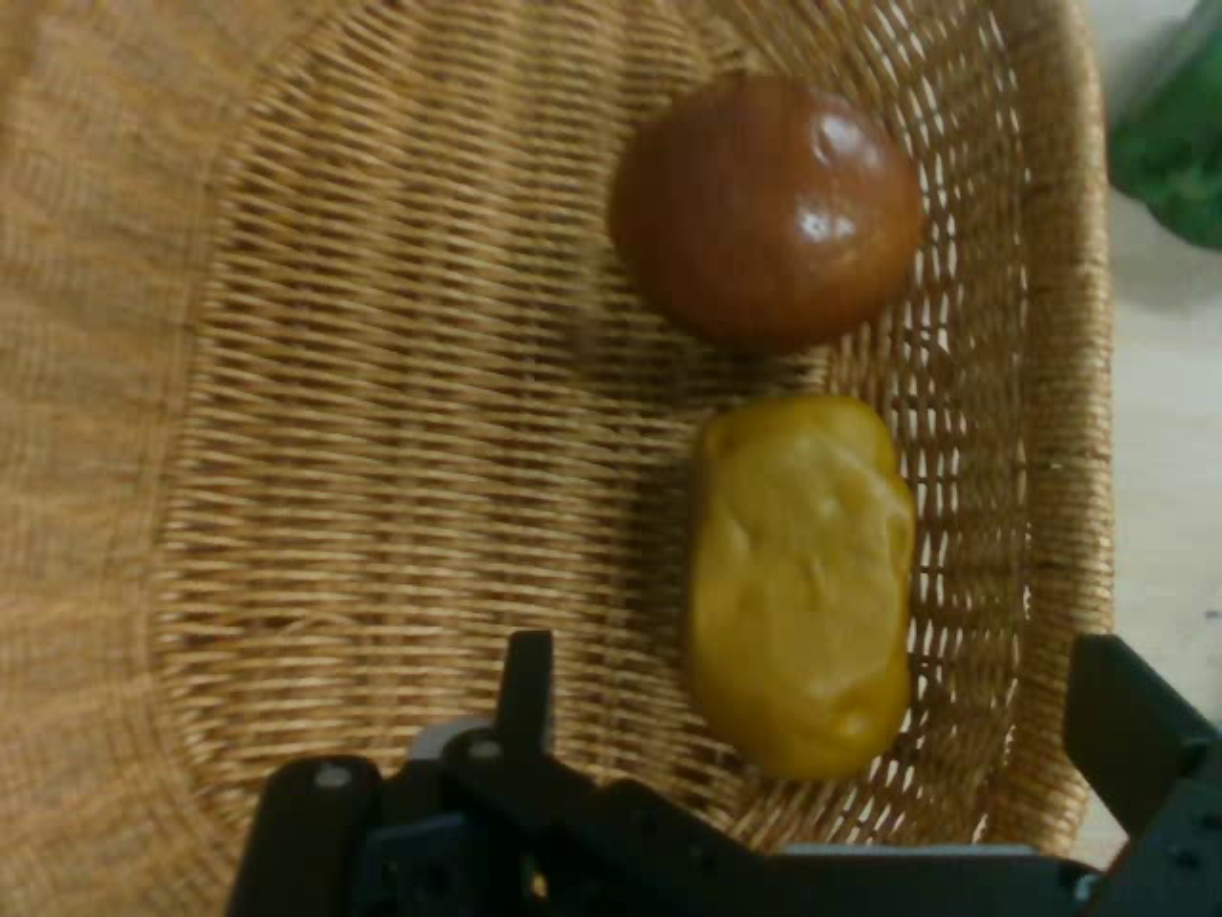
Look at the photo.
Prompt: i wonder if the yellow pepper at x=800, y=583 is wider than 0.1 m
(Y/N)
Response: N

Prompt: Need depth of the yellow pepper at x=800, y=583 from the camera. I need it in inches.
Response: 10.3 in

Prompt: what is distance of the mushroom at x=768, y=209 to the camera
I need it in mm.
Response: 268 mm

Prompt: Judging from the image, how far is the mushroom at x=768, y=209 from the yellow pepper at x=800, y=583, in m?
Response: 0.087 m

